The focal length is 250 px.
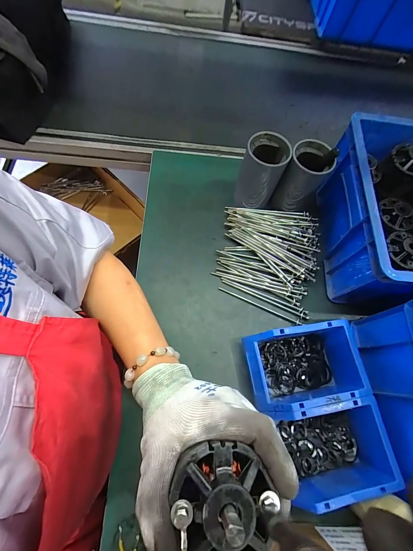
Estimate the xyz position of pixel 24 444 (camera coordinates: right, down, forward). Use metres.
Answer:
(-0.127, 0.118, 0.177)

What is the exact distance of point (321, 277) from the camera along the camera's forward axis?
47.7 cm

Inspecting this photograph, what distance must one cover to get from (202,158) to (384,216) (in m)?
0.387

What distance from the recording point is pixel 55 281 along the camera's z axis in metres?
0.253

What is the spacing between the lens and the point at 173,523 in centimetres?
15.5

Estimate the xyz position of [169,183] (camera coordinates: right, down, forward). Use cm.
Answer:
(-7.8, -19.5, 53.9)

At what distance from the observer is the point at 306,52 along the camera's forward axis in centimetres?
82.6

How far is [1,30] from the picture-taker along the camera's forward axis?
0.498 meters

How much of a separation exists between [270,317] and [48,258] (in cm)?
34.9

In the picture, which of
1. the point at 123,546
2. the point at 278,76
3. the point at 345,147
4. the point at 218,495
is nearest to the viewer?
the point at 218,495

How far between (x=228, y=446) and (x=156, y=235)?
15.51 inches

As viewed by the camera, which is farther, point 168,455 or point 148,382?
point 148,382

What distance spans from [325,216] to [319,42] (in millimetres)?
674

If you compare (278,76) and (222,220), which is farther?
(278,76)

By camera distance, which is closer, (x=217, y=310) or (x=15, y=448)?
(x=15, y=448)

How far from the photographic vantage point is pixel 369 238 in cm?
36.8

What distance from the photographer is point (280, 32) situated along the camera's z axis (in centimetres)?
82.9

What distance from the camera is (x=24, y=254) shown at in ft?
0.707

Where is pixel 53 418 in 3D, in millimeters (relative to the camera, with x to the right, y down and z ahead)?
(-118, 110, 195)

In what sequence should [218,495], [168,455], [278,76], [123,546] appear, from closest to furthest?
[218,495] < [168,455] < [123,546] < [278,76]

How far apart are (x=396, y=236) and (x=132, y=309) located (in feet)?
1.547

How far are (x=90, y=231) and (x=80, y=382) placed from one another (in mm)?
169

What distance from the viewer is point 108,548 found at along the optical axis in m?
0.317
